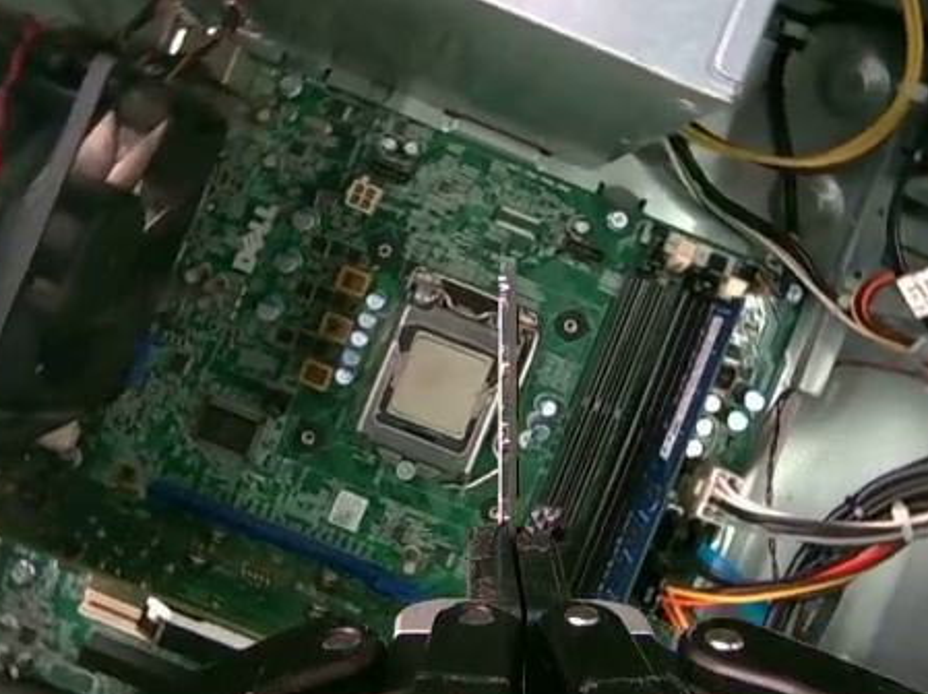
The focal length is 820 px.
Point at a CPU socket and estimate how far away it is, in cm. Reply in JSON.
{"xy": [435, 389], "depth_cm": 30.0}
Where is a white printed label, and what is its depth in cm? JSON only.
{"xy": [926, 290], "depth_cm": 24.0}
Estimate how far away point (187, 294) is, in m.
0.303
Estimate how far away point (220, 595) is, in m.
0.243
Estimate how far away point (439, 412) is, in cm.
29.9
